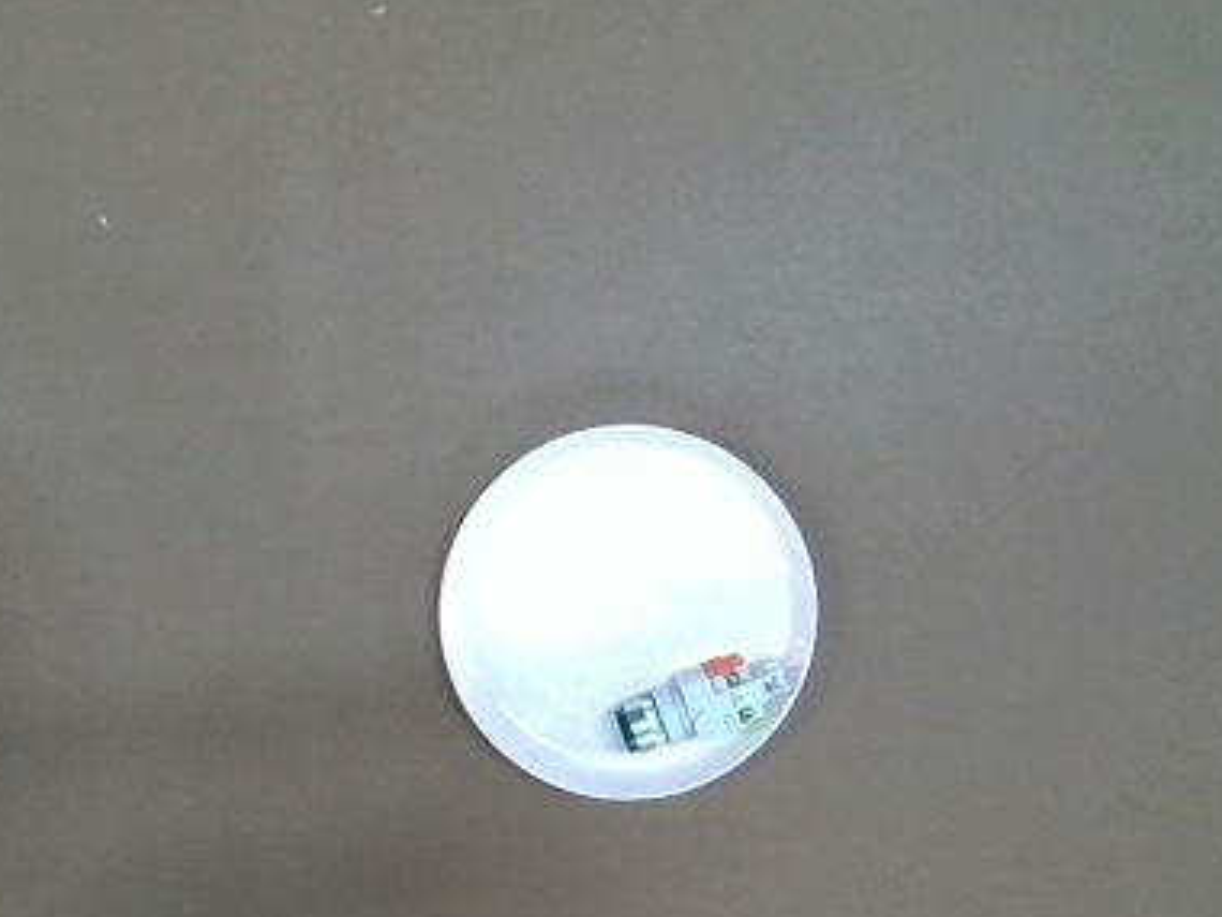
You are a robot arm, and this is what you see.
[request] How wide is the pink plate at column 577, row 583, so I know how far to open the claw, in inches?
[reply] Approx. 7.3 in.
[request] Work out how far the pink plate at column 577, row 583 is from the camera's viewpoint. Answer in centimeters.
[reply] Approx. 62.2 cm.
